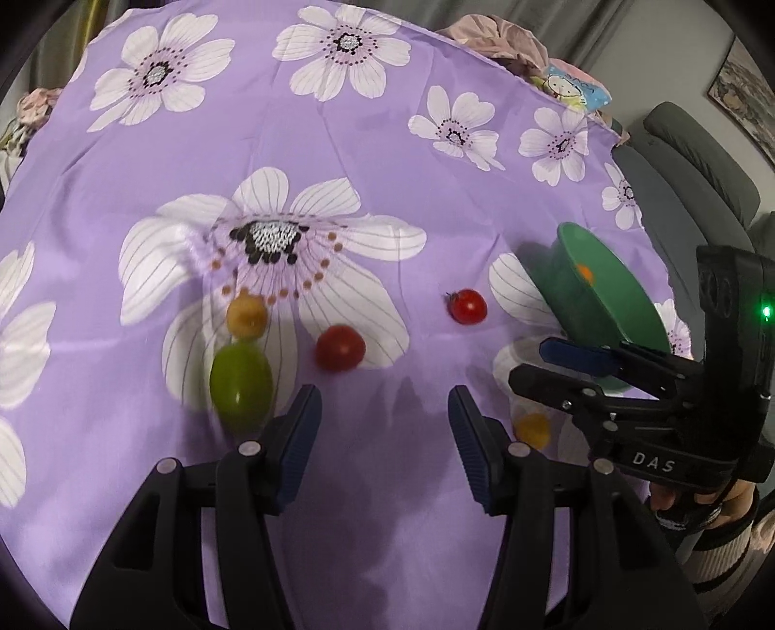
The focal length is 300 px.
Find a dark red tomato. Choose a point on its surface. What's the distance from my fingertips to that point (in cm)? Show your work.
Where the fingertips would meet: at (388, 394), depth ≈ 13.1 cm
Dark red tomato: at (340, 348), depth ≈ 16.2 cm
Ahead = object depth - fingertip depth = 16.2 - 13.1 = 3.1 cm
Right of the fingertips ≈ -2.7 cm
Down from the fingertips ≈ -1.7 cm
Distance = √(ahead² + right² + down²) = √(3.1² + (-2.7)² + (-1.7)²) = 4.4 cm
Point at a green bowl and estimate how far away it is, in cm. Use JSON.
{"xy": [598, 303], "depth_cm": 19.3}
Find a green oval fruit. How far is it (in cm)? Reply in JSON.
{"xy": [240, 375], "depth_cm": 12.4}
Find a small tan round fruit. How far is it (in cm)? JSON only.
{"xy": [246, 313], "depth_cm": 15.2}
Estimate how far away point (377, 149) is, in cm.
36.3
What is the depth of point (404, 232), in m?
0.23
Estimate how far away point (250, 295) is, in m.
0.16
